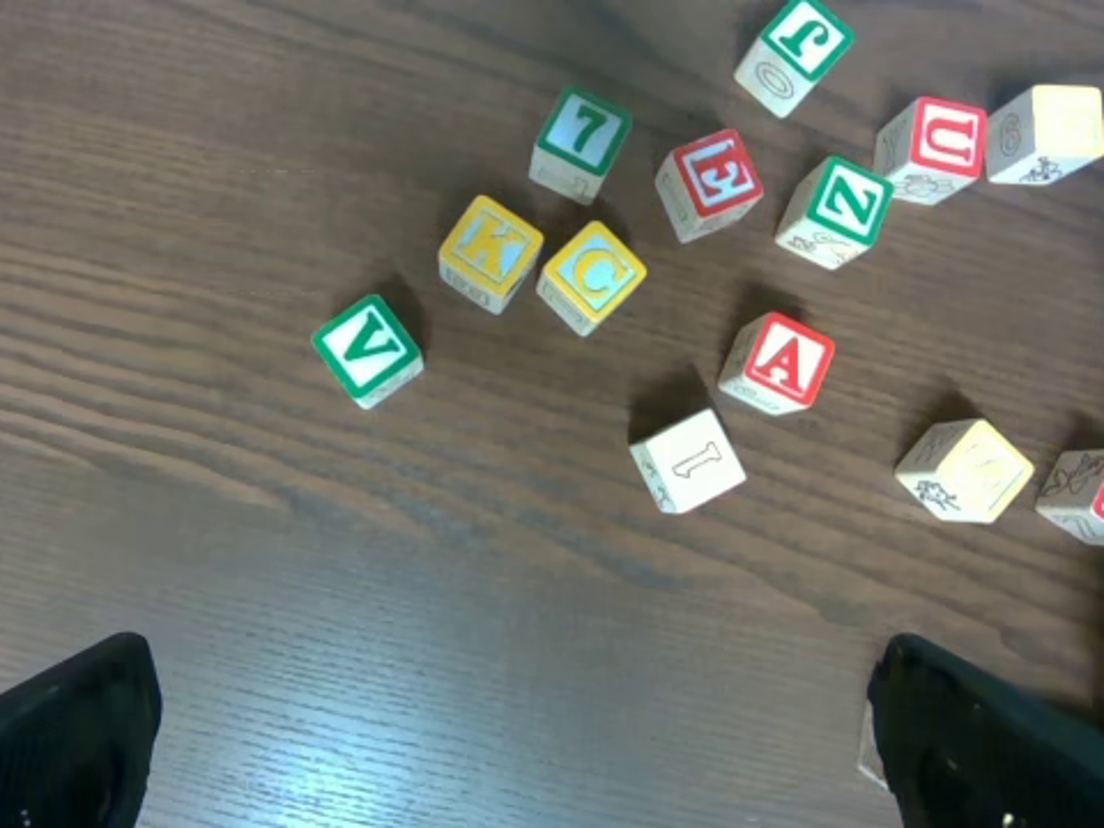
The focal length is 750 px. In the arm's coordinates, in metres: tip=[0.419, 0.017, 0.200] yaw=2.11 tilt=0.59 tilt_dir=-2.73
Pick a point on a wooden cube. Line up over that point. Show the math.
Wooden cube: pixel (967, 472)
Where the gripper would land: (462, 567)
Offset right in the picture ≈ 0.192 m
Offset up in the picture ≈ 0.038 m
Picture right, in the arm's axes = (cos(yaw), sin(yaw)) = (cos(2.11), sin(2.11)) = (-0.513, 0.858)
Picture up, in the arm's axes = (-sin(yaw), cos(yaw)) = (-0.858, -0.513)
Move = offset right * picture right + offset up * picture up = 0.192 * (-0.513, 0.858) + 0.038 * (-0.858, -0.513) = (-0.131, 0.145) m
Target = tip + move = (0.419, 0.017) + (-0.131, 0.145) = (0.288, 0.162) m
Length of the move = sqrt((-0.131)^2 + 0.145^2) = 0.195 m
Lined up before moving (within 0.02 m)? 0.195 >= 0.02, so no
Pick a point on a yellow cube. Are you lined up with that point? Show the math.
Yellow cube: pixel (592, 274)
Where the gripper would land: (462, 567)
Offset right in the picture ≈ 0.047 m
Offset up in the picture ≈ 0.111 m
Picture right, in the arm's axes = (cos(yaw), sin(yaw)) = (cos(2.11), sin(2.11)) = (-0.513, 0.858)
Picture up, in the arm's axes = (-sin(yaw), cos(yaw)) = (-0.858, -0.513)
Move = offset right * picture right + offset up * picture up = 0.047 * (-0.513, 0.858) + 0.111 * (-0.858, -0.513) = (-0.119, -0.017) m
Target = tip + move = (0.419, 0.017) + (-0.119, -0.017) = (0.300, 0.000) m
Length of the move = sqrt((-0.119)^2 + (-0.017)^2) = 0.120 m
Lined up (within 0.02 m)? 0.120 >= 0.02, so no
